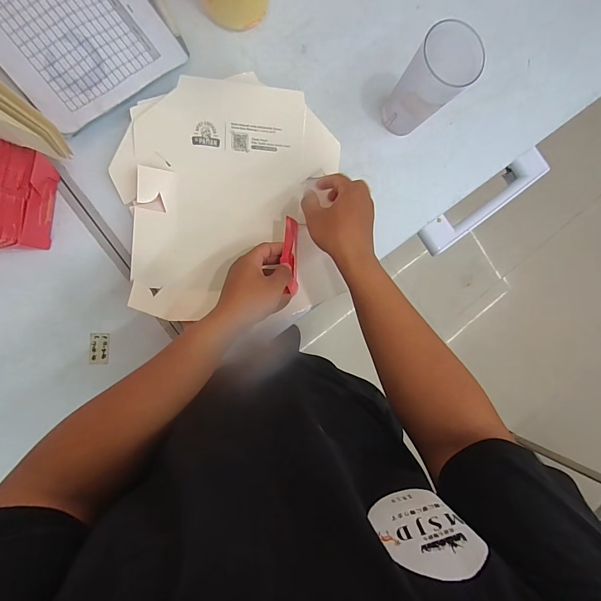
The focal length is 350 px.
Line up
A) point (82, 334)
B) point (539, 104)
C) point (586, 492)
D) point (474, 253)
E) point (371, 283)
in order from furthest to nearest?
point (474, 253)
point (586, 492)
point (539, 104)
point (82, 334)
point (371, 283)

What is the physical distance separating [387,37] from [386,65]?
4.4cm

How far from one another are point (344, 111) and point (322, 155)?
102mm

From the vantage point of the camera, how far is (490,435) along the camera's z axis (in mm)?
335

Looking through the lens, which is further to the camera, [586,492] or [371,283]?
[586,492]

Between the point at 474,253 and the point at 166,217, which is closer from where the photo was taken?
the point at 166,217

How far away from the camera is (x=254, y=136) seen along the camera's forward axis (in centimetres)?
49.6

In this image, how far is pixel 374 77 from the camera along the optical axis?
552mm

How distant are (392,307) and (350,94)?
378mm

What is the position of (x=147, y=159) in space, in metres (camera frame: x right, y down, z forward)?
(-0.211, -0.195, 0.481)

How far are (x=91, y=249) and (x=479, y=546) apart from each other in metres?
0.537

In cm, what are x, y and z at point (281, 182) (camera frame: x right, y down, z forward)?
(-2.9, -17.7, 51.9)

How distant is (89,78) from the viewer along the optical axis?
1.532ft

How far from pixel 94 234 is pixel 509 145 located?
69.4 centimetres

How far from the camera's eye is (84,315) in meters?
0.483

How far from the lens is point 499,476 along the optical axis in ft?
0.982

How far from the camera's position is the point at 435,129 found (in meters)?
0.578

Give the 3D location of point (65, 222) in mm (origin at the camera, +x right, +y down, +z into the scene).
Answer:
(-327, -109, 483)

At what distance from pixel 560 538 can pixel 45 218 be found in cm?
62.7

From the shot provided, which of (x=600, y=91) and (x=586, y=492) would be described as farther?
(x=586, y=492)

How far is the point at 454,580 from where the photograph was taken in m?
0.197

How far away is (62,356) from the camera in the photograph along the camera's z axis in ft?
1.553

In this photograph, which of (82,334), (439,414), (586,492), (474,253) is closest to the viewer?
(439,414)
